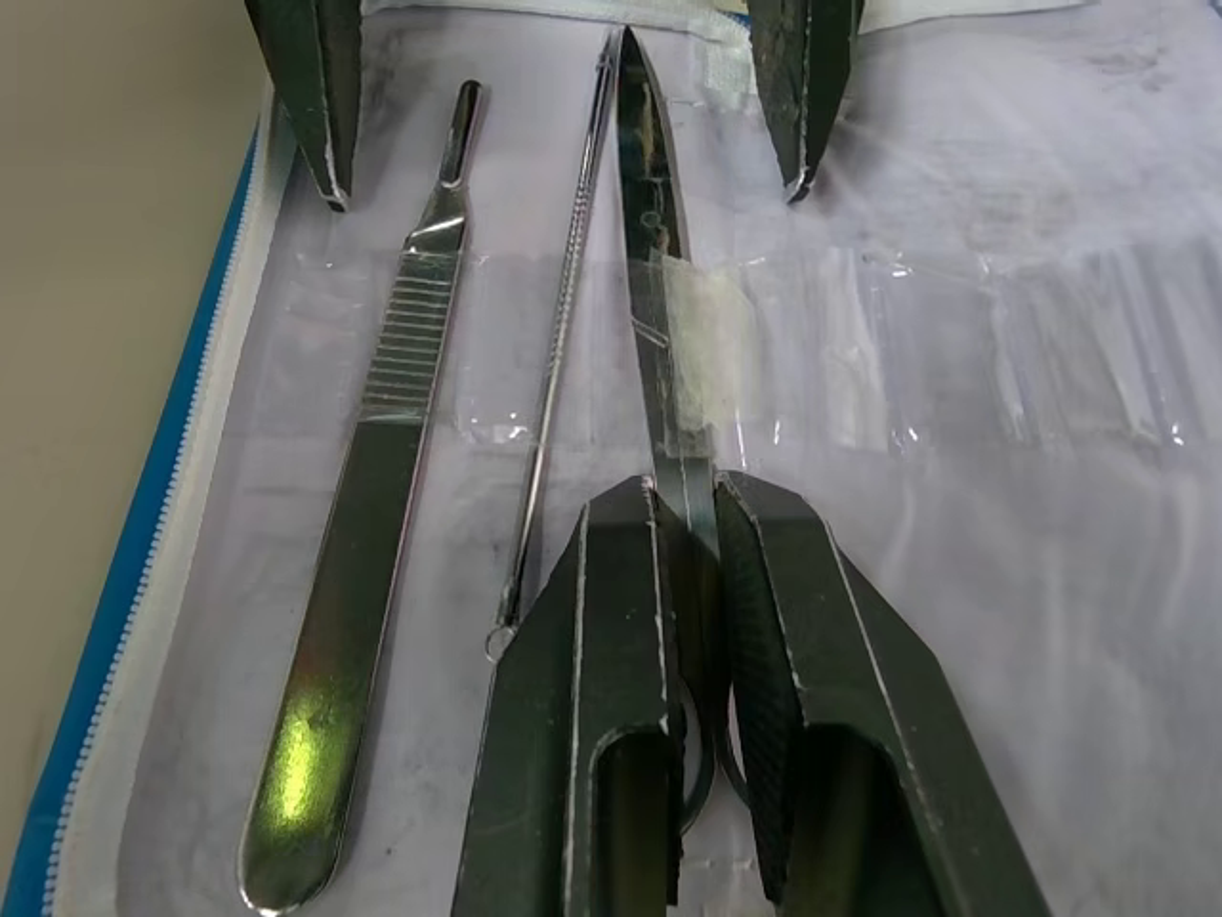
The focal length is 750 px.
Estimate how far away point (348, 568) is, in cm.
9.8
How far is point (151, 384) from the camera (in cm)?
11.0
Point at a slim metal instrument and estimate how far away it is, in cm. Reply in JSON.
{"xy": [298, 810], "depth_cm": 8.5}
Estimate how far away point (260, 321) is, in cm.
11.6
